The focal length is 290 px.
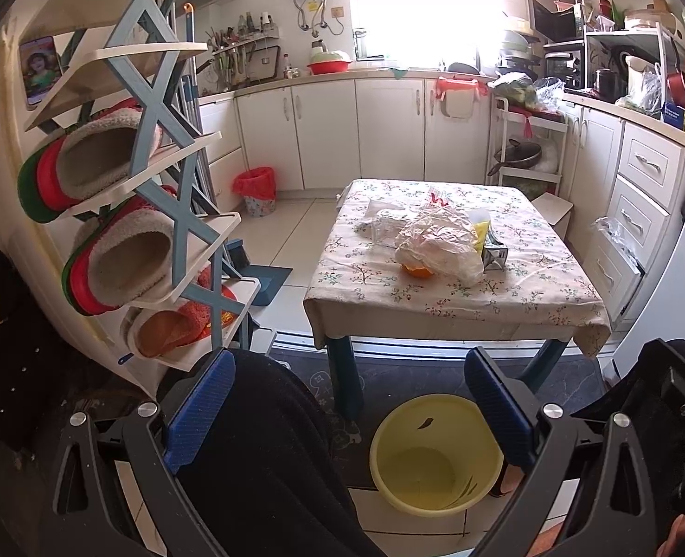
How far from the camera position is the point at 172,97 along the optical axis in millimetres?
368

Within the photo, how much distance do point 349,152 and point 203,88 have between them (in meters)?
1.37

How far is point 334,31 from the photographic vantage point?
144.7 cm

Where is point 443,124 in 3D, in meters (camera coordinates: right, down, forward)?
(0.544, -0.826, 1.312)

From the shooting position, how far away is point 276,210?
1.72 metres

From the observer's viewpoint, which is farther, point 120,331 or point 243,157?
point 243,157

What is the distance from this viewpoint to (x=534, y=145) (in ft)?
3.57

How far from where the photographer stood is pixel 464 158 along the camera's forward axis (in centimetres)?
139.7

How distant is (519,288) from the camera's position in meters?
0.39

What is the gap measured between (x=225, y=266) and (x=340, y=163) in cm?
120.9

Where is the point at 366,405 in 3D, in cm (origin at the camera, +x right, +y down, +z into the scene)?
(6.2, 34.0, 70.8)

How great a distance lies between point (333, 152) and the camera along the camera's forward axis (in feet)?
5.11

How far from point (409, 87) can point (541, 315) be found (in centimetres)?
137.6

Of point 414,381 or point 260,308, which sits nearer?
point 414,381

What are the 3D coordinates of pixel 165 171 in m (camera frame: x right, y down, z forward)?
(-0.358, -0.211, 0.465)

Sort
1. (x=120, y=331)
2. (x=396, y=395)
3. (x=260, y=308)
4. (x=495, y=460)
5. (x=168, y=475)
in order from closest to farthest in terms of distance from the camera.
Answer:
(x=168, y=475)
(x=495, y=460)
(x=120, y=331)
(x=396, y=395)
(x=260, y=308)

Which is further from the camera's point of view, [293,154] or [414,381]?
[293,154]

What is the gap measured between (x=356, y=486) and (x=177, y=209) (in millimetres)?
662

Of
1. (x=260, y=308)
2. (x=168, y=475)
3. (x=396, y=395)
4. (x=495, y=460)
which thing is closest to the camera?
(x=168, y=475)

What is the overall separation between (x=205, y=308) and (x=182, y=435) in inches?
18.66

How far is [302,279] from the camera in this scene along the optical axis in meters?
1.16

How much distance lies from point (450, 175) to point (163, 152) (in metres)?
1.51

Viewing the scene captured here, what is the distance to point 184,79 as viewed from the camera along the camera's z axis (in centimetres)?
56.6
